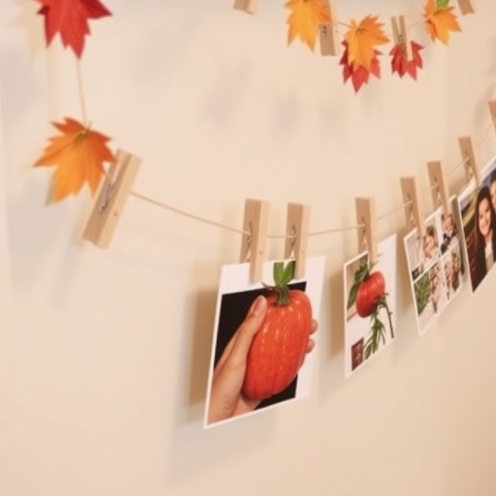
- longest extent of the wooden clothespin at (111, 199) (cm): 7
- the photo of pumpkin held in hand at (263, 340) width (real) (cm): 9
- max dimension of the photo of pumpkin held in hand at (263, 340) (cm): 14
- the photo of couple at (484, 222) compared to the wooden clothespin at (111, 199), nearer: wooden clothespin
